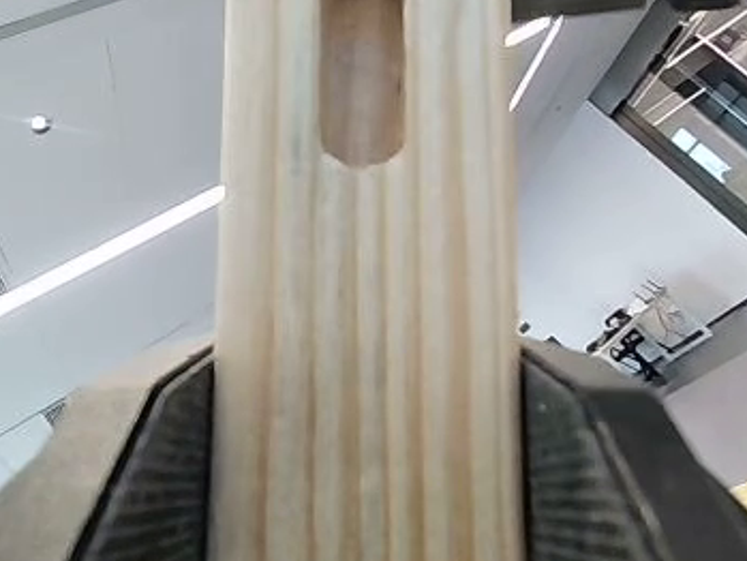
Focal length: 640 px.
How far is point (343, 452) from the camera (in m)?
0.083
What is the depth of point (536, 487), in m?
0.082
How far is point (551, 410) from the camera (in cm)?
7.7
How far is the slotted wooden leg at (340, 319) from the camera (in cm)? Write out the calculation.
Actual span ≈ 4.0 cm
Edges: (219, 319), (514, 319)
Apparent span = 514 - 219 = 295 px
Depth = focal length · actual span / apparent span = 640 · 4.0 / 295 = 8.7 cm
